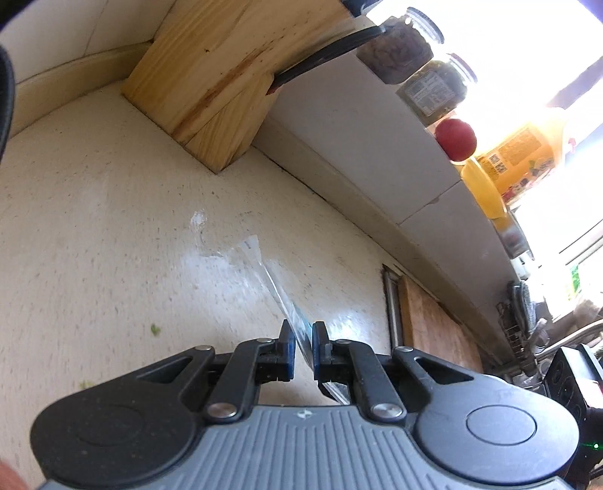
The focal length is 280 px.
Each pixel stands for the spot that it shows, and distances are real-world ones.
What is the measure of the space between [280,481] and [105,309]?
0.146 metres

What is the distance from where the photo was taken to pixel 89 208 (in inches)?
5.92

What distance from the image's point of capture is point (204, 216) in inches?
8.81

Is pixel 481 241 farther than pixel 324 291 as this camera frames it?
Yes

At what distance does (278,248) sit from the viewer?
0.876ft

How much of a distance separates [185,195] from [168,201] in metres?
0.020

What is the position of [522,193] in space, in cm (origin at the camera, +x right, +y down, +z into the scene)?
(35.0, -10.2, 34.5)

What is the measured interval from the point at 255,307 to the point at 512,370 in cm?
64.8

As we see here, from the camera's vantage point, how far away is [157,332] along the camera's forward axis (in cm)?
14.9

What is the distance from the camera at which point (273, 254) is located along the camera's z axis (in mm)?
257

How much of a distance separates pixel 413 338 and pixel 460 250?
0.709 feet

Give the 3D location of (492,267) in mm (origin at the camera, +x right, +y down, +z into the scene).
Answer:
(365, 20, 459)

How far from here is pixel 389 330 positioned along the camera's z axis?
32.8cm

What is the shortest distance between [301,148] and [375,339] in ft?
0.808

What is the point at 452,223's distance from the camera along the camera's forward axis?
0.405 meters

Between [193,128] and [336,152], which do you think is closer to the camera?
[193,128]

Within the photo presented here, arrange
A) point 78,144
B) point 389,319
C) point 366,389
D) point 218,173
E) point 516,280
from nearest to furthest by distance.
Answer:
1. point 366,389
2. point 78,144
3. point 218,173
4. point 389,319
5. point 516,280

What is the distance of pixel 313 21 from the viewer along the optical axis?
0.157 metres

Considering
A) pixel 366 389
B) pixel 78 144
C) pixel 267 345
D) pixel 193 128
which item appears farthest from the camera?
pixel 193 128

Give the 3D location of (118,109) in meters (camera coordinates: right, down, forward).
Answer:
(-0.186, -0.148, 0.206)

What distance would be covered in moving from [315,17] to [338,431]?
0.241m

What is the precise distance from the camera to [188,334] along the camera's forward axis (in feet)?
0.534

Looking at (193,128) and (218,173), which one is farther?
(218,173)
